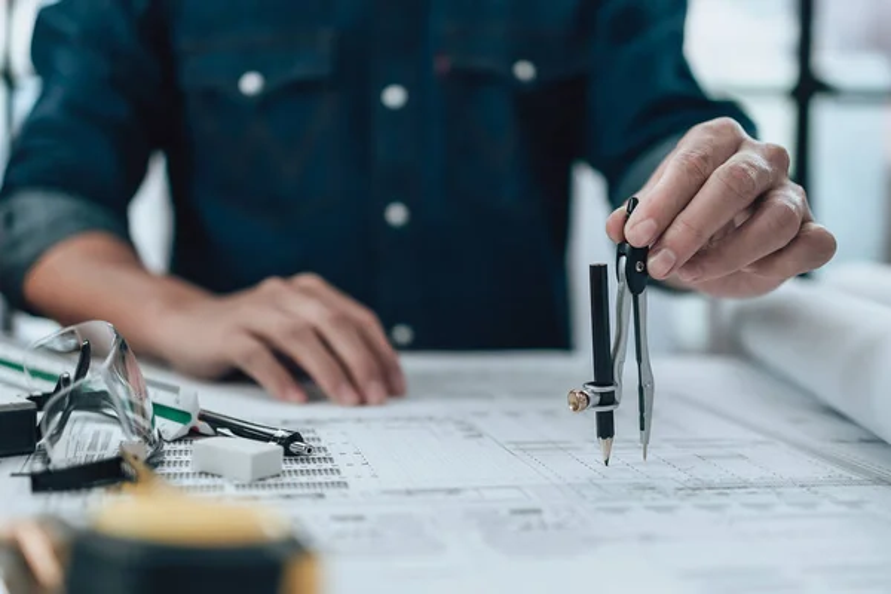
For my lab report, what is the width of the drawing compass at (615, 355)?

2.5 cm wide.

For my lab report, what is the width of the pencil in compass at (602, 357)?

0.8 cm wide.

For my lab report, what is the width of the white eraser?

1.9 cm wide.

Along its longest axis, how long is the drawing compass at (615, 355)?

I'd put the drawing compass at (615, 355) at 12.4 cm.

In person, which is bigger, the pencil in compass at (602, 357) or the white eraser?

the pencil in compass

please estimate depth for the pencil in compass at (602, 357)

It's about 72.0 cm away.

